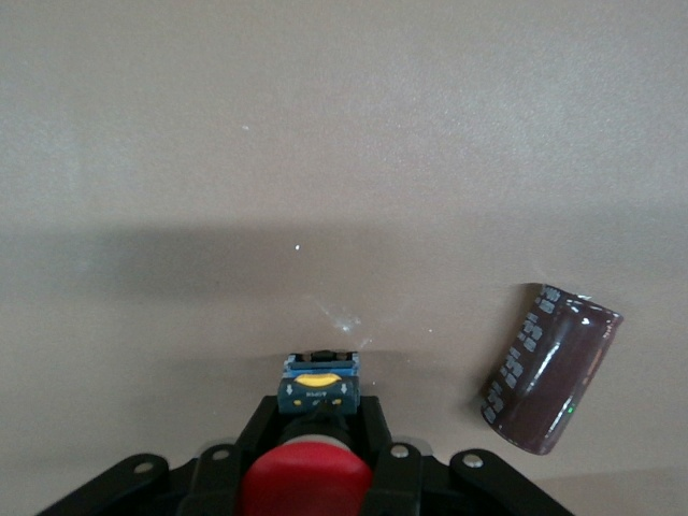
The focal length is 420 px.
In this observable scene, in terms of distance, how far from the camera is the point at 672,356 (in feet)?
0.581

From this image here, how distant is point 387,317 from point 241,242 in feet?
0.220

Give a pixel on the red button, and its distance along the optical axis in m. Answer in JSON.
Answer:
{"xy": [303, 483], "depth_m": 0.105}

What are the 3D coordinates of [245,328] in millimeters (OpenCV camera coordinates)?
(-42, 27, 174)

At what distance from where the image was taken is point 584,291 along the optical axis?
172 millimetres

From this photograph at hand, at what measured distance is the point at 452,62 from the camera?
0.516ft

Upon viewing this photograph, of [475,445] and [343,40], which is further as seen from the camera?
[475,445]

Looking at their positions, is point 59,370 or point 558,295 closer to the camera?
point 558,295

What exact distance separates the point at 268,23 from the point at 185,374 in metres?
0.145

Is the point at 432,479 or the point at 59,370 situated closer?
the point at 432,479

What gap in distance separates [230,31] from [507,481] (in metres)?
0.172

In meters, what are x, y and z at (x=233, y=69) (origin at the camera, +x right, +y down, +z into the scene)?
(-0.043, -0.073, 0.157)

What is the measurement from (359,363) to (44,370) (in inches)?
5.29

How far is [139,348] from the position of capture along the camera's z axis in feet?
0.574

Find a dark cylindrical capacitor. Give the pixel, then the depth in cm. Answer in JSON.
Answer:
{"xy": [549, 369], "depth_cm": 15.4}

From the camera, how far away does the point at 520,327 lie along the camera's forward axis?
0.571 feet

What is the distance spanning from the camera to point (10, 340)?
174 millimetres

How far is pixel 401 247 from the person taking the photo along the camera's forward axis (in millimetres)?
169

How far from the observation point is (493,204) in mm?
166
